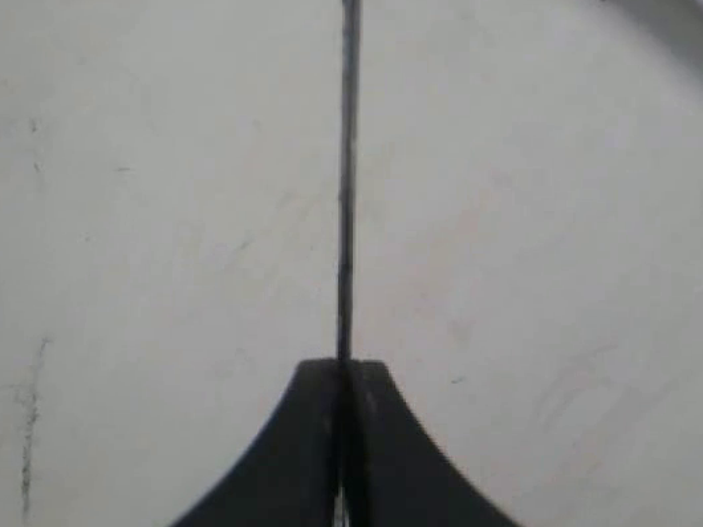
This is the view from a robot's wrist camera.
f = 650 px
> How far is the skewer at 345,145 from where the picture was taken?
20.8 cm from the camera.
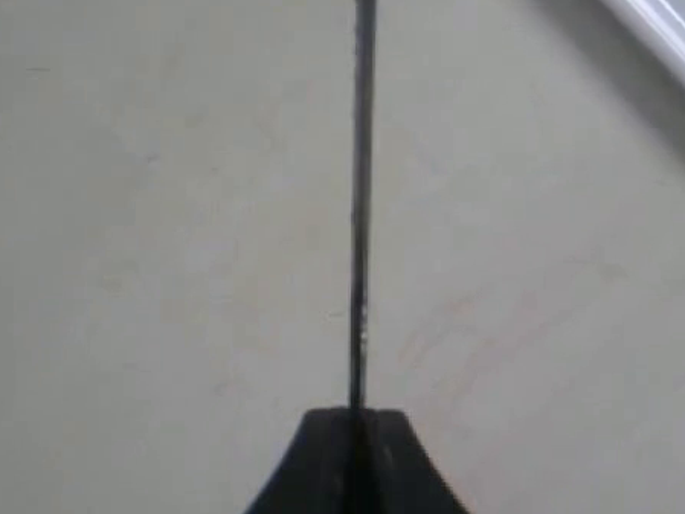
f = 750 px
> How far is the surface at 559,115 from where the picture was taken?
26.4 cm from the camera.
